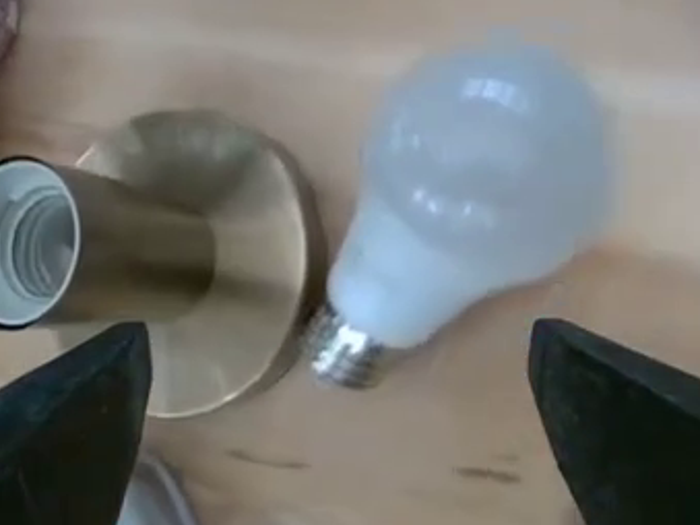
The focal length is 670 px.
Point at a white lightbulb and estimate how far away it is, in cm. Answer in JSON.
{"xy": [467, 197], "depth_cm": 14.2}
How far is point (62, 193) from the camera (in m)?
0.16
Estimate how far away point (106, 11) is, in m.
0.24
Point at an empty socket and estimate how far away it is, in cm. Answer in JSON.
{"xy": [21, 240], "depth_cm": 16.3}
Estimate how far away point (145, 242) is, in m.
0.16
